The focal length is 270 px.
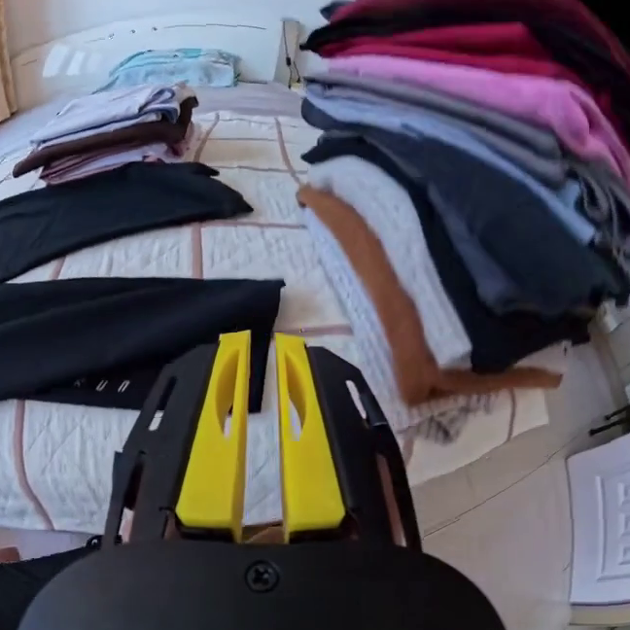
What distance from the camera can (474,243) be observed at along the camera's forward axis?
0.487 feet

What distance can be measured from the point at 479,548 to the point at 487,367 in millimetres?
1095

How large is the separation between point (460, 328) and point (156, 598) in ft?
0.66

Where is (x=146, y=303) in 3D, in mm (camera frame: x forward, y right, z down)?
(232, -161, -17)

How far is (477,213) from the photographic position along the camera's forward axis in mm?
137

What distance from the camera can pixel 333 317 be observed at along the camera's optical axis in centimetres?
29.3

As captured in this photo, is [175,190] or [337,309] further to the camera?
[175,190]

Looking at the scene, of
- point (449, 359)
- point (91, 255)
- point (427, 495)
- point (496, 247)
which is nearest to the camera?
point (496, 247)

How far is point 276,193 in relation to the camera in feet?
1.44

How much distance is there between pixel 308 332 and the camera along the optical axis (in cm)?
27.2

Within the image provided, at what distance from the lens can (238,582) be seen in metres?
0.03

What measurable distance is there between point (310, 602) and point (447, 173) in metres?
0.20

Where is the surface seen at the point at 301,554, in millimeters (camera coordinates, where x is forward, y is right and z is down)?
(39, -1, 46)

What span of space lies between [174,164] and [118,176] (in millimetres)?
112

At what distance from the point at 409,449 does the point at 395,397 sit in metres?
0.07

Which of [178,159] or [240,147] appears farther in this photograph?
[240,147]

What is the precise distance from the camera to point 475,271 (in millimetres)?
158

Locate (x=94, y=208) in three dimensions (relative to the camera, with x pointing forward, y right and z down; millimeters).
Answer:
(314, -316, -182)

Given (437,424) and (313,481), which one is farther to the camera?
(437,424)

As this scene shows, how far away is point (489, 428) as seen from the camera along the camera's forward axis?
0.28 m

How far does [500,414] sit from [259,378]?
11.78 inches

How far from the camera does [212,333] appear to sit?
0.24 meters

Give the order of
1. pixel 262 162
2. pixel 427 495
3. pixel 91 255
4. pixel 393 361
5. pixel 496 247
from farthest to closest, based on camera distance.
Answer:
pixel 427 495, pixel 262 162, pixel 91 255, pixel 393 361, pixel 496 247
